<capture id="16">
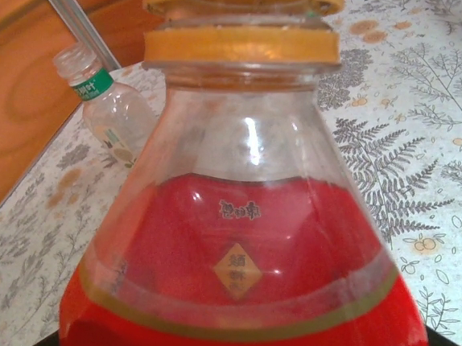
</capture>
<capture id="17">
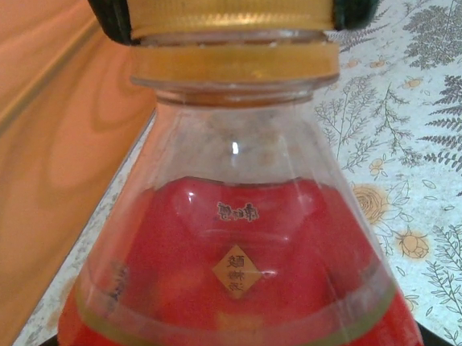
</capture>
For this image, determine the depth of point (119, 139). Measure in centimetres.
64.7 cm.
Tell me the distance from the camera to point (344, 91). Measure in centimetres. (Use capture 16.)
36.7 cm.
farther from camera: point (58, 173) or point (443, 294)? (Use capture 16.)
Point (58, 173).
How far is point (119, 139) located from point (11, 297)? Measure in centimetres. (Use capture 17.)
32.6 cm.
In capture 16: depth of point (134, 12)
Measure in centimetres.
67.4 cm.
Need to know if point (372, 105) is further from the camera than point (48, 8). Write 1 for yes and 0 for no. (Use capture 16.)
0
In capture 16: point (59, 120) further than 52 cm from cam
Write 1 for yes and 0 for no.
1
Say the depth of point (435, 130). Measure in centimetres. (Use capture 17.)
27.3 cm.
